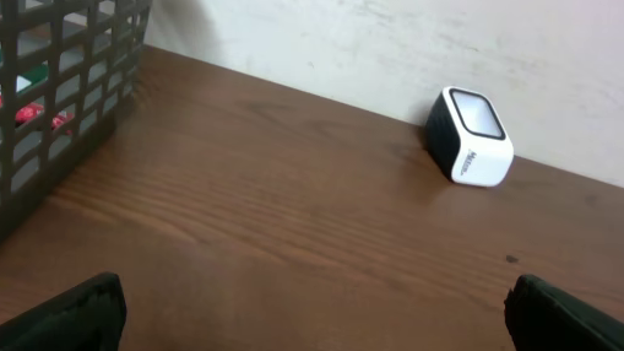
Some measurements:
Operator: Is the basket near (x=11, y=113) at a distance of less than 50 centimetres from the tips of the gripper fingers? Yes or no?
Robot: Yes.
